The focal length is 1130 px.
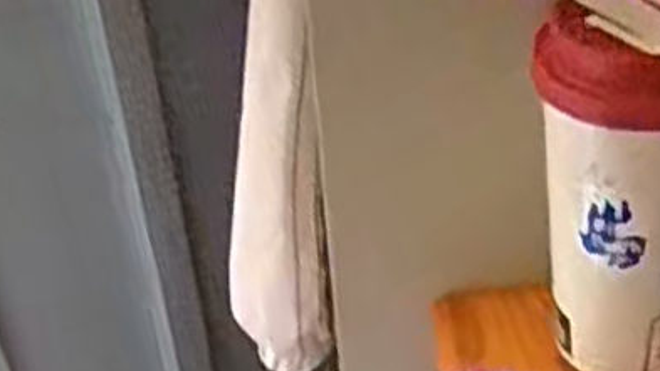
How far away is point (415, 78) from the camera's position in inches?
22.57

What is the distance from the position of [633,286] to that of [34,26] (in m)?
0.386

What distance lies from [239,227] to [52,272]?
377 millimetres

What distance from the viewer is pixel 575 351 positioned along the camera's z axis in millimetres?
530

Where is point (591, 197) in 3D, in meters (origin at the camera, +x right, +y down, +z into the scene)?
(0.109, 0.005, 0.463)

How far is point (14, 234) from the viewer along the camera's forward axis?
936 millimetres

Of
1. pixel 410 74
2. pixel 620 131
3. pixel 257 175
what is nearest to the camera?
pixel 620 131

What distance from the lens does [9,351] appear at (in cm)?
105.8

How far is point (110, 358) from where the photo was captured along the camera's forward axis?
3.536 ft

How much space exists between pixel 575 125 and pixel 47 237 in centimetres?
60.1

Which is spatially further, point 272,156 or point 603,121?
point 272,156

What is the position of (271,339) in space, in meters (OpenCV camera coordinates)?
(-0.033, 0.088, 0.654)

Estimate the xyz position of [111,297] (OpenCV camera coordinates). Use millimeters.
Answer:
(-193, 100, 1029)

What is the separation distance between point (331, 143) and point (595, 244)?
0.175 metres

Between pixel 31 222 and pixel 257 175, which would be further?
pixel 31 222

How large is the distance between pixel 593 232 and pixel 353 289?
28.7 centimetres

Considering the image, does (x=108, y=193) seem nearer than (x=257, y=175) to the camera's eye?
No

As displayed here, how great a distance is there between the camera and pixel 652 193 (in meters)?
0.449

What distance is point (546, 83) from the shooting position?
45.2 cm

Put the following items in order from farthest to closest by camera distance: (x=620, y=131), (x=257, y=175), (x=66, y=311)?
(x=66, y=311), (x=257, y=175), (x=620, y=131)

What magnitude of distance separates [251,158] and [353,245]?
101 mm

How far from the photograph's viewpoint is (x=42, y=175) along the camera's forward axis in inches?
34.60

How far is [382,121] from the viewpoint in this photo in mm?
594
